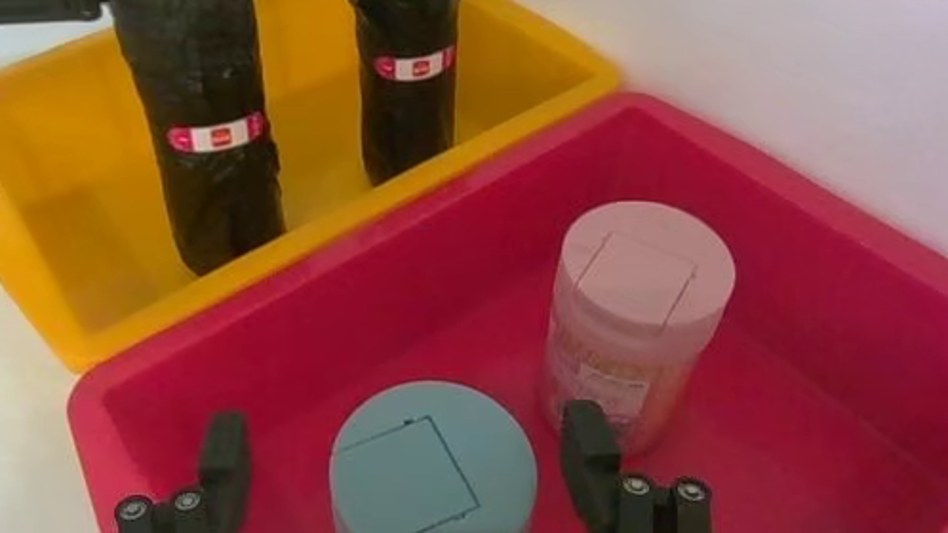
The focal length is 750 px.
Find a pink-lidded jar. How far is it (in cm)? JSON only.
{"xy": [636, 313], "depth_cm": 20.5}
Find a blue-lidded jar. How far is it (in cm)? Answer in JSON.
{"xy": [433, 482], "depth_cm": 17.2}
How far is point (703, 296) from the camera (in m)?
0.21
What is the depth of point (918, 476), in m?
0.25
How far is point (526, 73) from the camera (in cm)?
33.7
